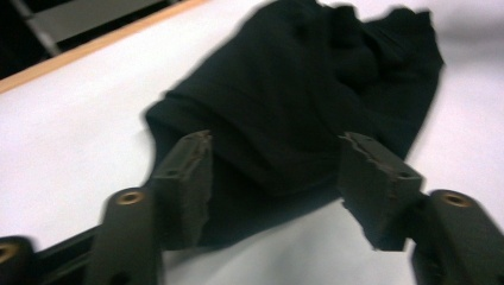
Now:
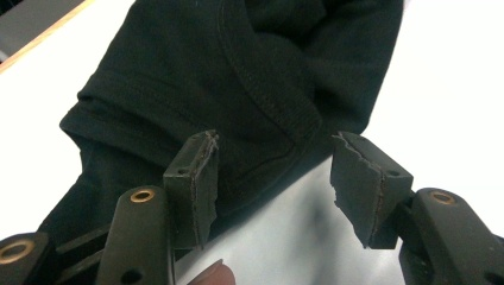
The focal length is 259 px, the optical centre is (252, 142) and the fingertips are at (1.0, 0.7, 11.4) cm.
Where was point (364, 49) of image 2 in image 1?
[404, 109]
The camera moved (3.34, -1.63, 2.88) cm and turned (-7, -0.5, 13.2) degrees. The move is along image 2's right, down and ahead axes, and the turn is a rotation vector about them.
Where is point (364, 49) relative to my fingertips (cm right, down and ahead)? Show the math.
In image 1: (404, 109)
Lens distortion: small
With the camera's turn undone = (404, 109) rotated by (7, 0.5, -13.2) degrees = (396, 40)
Parallax in x = 396 − 364 = 32 px
Pixels from centre = 396 − 252 = 144 px
Depth = (focal length × move right − pixels from centre × move ahead) / parallax = (259 × 3.34 − 144 × 2.88) / 32 = (865.06 − 414.72) / 32 = 450.34 / 32 = 14.1 cm
Right of the camera = (x − centre x) × depth / focal length = (364 − 252) × 14.1 / 259 = 6.1 cm
Down from the camera = (y − centre y) × depth / focal length = (49 − 142) × 14.1 / 259 = -5.1 cm
From the fingertips = (right, down, depth) − fingertips = (6.1, -5.1, 14.1) − (1.0, 0.7, 11.4) = (5.1, -5.8, 2.7) cm
Would the fingertips close on that exact spot? no
